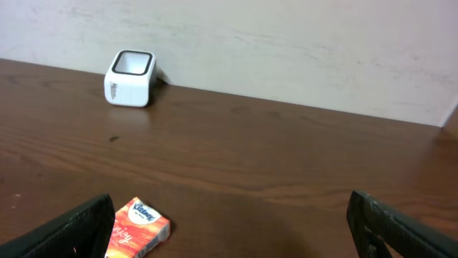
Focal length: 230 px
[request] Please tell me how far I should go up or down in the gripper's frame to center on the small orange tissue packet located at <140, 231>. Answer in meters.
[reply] The up/down move of the end effector in its own frame that lines it up with the small orange tissue packet located at <140, 231> is 0.110 m down.
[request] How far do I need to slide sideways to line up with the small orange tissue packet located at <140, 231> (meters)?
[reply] Roughly 0.083 m left for the small orange tissue packet located at <140, 231>.
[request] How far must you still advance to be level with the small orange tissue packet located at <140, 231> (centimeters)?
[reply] Still 8.6 cm.
